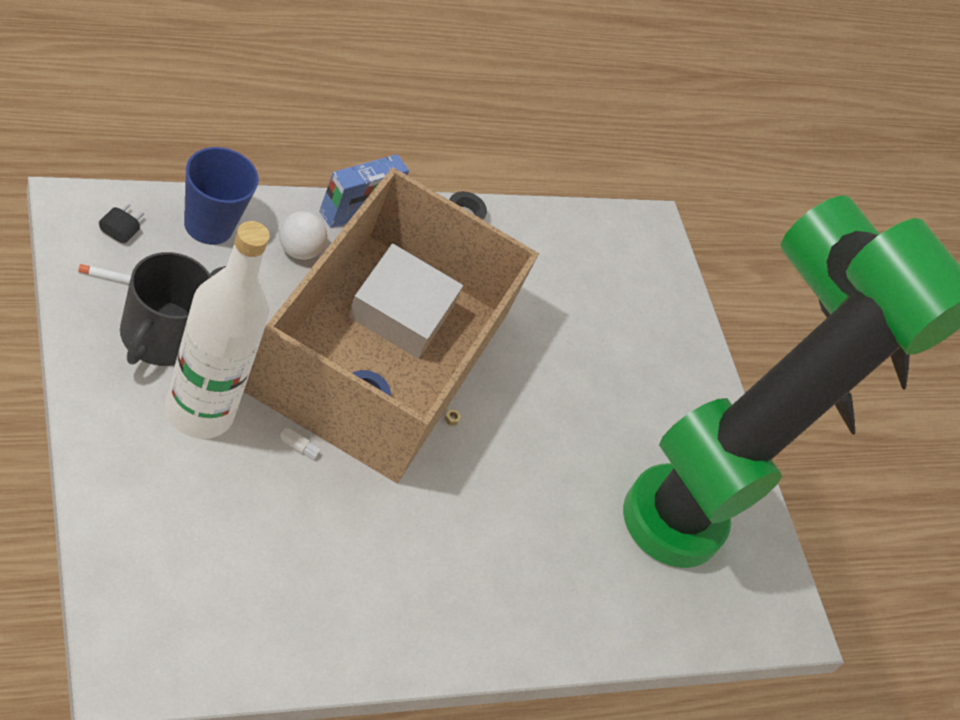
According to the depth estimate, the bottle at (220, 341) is 5 ft from the camera.
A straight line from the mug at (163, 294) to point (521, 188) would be 6 ft long.
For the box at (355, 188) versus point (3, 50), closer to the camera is the box at (355, 188).
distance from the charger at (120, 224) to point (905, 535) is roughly 6 ft
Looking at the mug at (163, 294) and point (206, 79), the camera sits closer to the mug at (163, 294).
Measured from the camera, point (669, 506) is 6 ft away.
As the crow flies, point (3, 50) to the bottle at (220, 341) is 6 ft.
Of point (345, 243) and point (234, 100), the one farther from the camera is point (234, 100).
